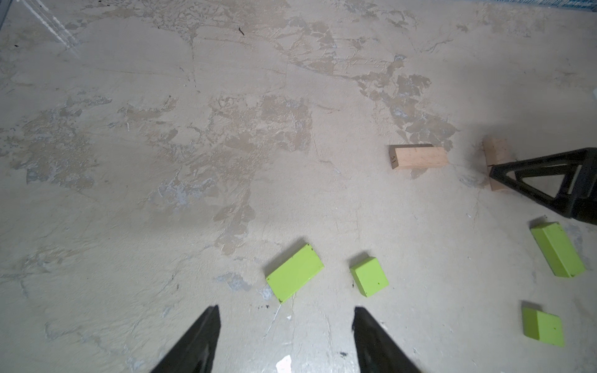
How far must I translate sideways so my jaws align with the green cube seen at (369, 277)?
Right 3.8 inches.
Looking at the image, how far left or right of the fingertips is the long green block seen at (295, 273)?
Right 0.4 inches.
Along the gripper's pointing direction, how far is the fingertip plane from the long green block seen at (295, 273)?
4.0 inches.
Along the tool's pointing axis, how far past the tip is the green cube seen at (369, 277)?
4.0 inches.
